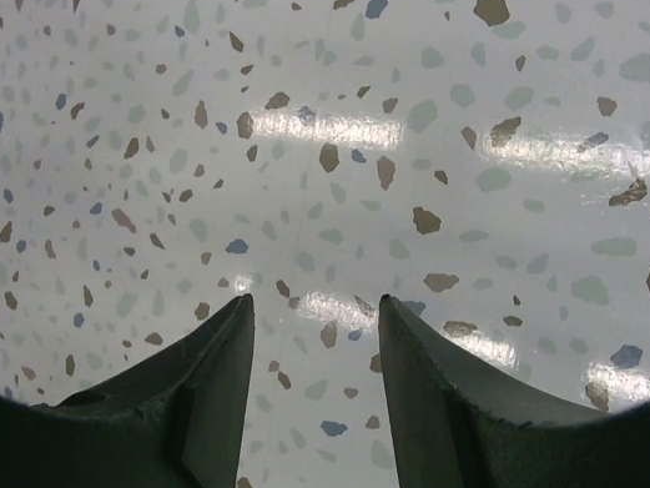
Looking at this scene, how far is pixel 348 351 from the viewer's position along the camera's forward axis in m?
0.331

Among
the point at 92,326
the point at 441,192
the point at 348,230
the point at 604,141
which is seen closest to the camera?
the point at 604,141

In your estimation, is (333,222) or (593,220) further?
(333,222)

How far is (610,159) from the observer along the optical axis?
0.861 feet

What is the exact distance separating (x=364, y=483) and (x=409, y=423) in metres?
0.262

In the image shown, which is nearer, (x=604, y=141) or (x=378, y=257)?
(x=604, y=141)

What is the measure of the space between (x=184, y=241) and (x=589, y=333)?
0.285 metres

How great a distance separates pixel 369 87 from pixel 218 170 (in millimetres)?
127

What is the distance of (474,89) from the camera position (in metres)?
0.289

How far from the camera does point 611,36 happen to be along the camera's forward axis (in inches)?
10.19

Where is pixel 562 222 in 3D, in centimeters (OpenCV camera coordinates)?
(13.2, -1.2, 27.4)

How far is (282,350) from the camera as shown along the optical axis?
35.2cm

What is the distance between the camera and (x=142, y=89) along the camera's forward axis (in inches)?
15.42

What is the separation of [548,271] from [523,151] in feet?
0.228

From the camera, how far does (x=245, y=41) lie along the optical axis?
0.350m

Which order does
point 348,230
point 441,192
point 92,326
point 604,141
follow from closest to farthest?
1. point 604,141
2. point 441,192
3. point 348,230
4. point 92,326

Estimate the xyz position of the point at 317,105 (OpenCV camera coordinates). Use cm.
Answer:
(-0.5, -9.3, 33.0)

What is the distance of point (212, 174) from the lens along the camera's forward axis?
368mm

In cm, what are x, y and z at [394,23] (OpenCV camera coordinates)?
(4.3, -13.7, 30.6)

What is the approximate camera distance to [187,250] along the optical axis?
0.382 m

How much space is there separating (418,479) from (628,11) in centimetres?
27.1

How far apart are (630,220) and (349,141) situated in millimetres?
168
